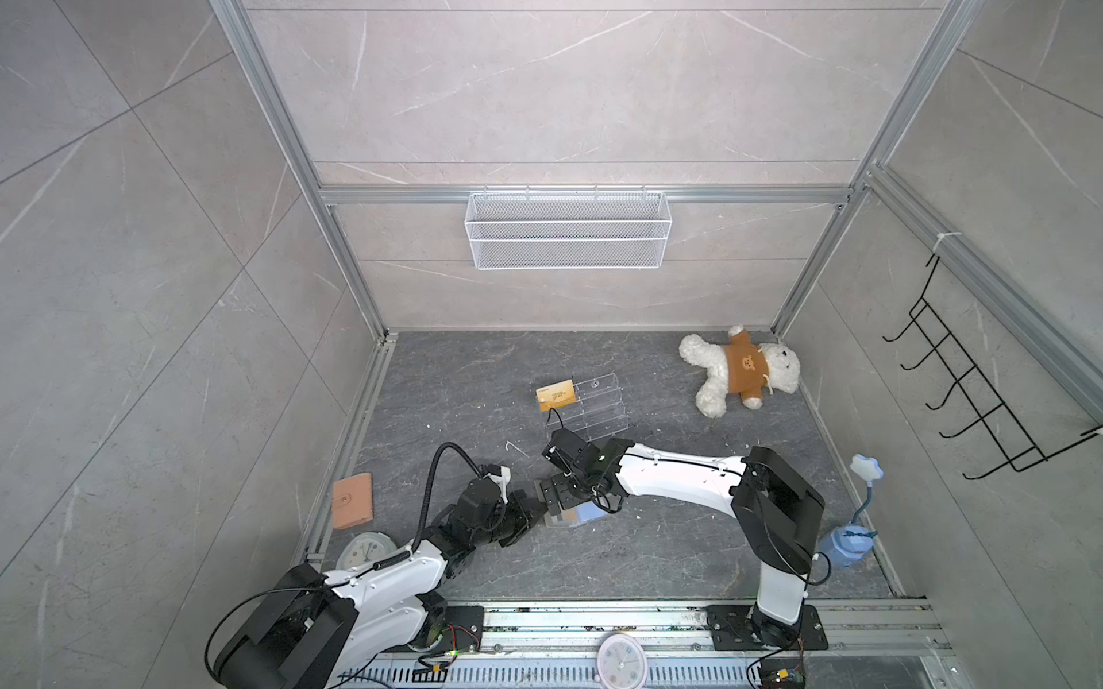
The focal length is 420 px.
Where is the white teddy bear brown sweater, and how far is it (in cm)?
(746, 371), 104.5 cm
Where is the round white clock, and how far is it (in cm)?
(621, 661), 70.0 cm
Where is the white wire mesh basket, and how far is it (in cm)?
(497, 237), 90.0 cm
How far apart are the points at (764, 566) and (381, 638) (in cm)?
52.1
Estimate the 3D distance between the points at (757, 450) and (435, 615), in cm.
54.1
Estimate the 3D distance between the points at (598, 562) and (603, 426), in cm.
30.9
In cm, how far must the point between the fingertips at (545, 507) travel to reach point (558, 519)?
3.5
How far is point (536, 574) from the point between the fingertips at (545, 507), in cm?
12.5
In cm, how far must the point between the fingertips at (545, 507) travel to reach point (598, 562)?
14.8
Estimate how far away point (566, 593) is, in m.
0.792
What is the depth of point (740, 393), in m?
1.056
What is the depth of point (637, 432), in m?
1.020
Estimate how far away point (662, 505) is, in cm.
90.2
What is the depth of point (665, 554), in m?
0.838
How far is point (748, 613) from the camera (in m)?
0.765
